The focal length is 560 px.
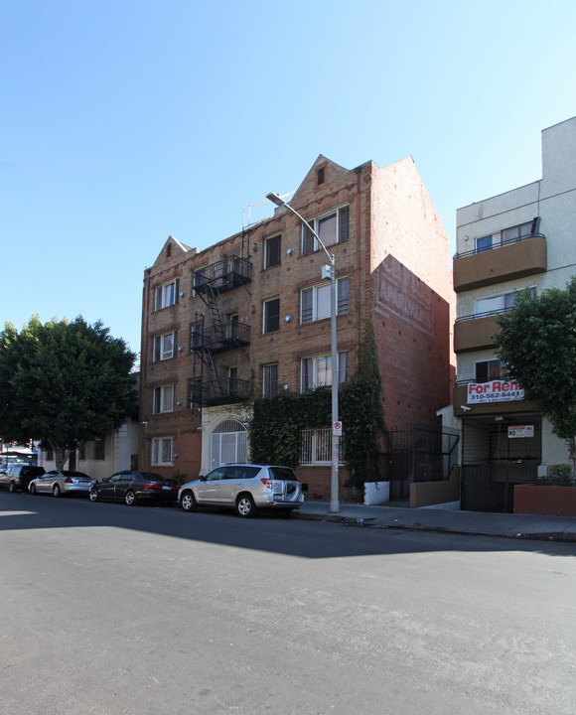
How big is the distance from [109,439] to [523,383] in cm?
2431

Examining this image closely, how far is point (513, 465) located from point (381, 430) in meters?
4.94

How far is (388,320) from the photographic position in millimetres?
22156

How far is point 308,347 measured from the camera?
75.4 ft

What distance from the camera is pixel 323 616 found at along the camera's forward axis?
570 cm

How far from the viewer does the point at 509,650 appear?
4.72 m

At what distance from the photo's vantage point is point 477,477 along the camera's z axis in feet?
57.9

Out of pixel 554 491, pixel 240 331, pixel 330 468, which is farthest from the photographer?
pixel 240 331

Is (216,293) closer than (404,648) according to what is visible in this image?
No

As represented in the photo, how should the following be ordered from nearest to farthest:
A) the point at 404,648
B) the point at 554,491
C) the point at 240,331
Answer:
the point at 404,648 < the point at 554,491 < the point at 240,331

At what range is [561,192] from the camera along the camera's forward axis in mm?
21031

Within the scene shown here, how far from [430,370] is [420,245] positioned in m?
5.81

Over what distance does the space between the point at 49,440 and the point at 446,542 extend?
80.5ft

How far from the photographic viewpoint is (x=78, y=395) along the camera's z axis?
2831 cm

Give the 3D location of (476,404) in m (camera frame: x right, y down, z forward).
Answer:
(7.13, 1.79, 21.25)

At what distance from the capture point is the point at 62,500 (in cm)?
2353

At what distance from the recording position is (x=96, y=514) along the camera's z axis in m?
15.7

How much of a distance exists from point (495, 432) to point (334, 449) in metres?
10.3

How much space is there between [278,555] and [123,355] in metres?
24.1

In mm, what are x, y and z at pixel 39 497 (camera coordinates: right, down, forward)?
(-11407, 6398, 25734)

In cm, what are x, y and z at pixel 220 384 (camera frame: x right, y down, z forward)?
(-314, 128, 2625)

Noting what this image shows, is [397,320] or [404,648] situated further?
[397,320]

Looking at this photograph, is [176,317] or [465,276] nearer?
[465,276]
